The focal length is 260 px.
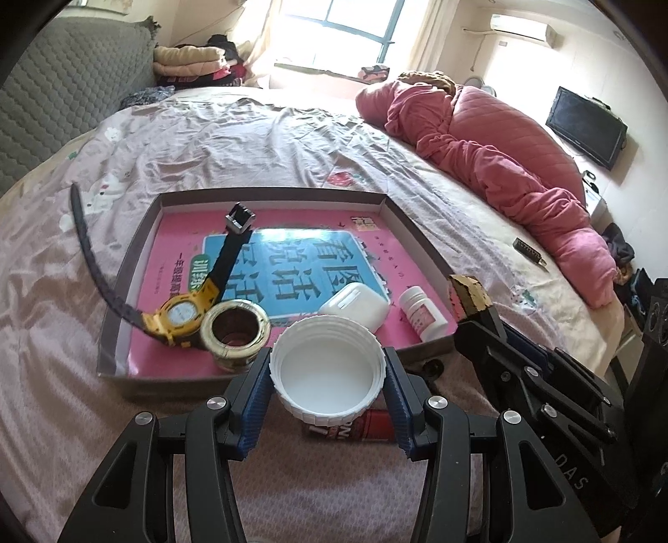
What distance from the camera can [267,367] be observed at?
0.10 m

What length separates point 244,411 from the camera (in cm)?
7.5

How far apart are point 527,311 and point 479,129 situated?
738 mm

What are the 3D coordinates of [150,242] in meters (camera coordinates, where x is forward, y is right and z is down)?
(0.217, -0.185, -0.046)

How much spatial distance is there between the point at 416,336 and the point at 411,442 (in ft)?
0.52

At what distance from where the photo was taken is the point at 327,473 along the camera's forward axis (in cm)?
13.2

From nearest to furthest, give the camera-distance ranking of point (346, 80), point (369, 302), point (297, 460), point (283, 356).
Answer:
point (283, 356) → point (297, 460) → point (369, 302) → point (346, 80)

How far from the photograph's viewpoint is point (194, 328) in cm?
15.8

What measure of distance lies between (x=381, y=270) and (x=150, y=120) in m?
0.76

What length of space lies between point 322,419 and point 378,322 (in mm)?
114

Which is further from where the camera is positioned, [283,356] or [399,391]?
[283,356]

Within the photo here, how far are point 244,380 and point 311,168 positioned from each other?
1.376 feet

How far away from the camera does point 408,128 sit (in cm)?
75.9

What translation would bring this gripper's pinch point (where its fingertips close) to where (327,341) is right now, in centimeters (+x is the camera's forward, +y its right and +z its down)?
(-1.0, -0.1, -0.9)

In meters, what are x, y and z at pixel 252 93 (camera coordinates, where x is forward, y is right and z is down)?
(1.015, -0.398, -0.997)

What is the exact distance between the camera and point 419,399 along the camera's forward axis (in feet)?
0.27

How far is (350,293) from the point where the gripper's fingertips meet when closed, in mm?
82

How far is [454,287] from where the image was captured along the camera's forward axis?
13.5 centimetres

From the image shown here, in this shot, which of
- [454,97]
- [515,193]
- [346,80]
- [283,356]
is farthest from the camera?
[346,80]

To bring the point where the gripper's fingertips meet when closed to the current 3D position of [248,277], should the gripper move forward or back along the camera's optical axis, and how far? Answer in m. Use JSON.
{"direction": "forward", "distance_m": 0.091}

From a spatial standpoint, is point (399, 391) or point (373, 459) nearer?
point (399, 391)

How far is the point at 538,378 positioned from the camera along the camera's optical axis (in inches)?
3.23

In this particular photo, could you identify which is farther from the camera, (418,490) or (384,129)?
(384,129)

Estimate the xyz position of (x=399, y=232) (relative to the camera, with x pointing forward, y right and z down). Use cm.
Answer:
(31.8, 9.0, -6.9)

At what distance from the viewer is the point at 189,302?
0.17 meters

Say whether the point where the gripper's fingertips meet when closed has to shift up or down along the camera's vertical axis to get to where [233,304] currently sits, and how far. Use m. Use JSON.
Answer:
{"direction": "up", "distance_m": 0.023}

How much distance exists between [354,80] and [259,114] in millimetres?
2405
